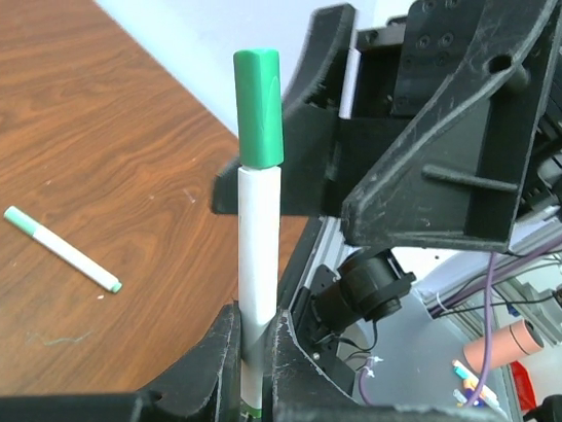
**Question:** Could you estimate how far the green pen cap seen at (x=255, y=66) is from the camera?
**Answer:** 10.3cm

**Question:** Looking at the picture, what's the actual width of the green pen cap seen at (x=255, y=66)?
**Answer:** 1.2cm

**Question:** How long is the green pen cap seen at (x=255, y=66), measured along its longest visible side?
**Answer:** 3.0cm

